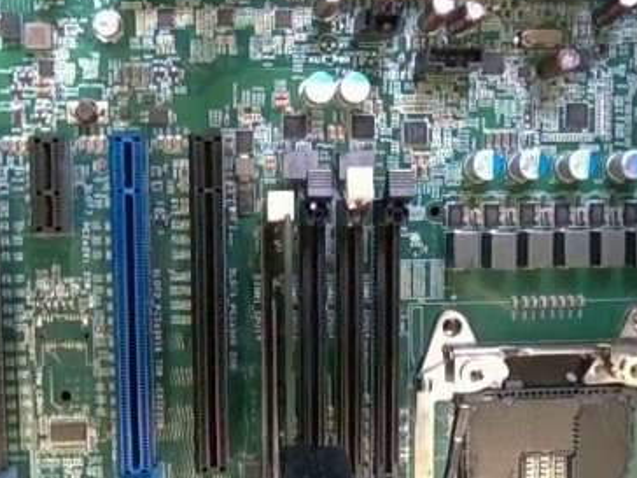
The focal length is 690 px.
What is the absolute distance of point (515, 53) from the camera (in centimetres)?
20.0

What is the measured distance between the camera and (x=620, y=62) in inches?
8.04

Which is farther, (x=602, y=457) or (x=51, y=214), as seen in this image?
(x=602, y=457)

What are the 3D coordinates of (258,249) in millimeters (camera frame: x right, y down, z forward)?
(-17, 3, 189)

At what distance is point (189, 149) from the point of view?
0.599ft

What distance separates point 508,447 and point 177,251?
0.11 m

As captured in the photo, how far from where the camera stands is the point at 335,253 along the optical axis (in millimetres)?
191

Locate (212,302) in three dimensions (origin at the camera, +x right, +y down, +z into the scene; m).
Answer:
(-0.029, 0.017, 0.184)

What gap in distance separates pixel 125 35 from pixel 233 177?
4.8 centimetres

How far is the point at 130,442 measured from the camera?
0.18 meters

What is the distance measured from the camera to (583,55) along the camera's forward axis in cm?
20.2

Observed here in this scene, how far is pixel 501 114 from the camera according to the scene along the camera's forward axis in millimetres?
199

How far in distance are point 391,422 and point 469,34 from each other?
0.361ft

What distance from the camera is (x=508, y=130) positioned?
199 mm

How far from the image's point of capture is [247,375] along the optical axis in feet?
0.62

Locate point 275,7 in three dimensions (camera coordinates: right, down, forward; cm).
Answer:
(-1.2, -6.3, 19.0)

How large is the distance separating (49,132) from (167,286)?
0.05 metres

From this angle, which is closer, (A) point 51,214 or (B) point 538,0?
(A) point 51,214

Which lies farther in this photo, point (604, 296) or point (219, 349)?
point (604, 296)

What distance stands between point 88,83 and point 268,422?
10.5 cm

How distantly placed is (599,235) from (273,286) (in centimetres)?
9.2
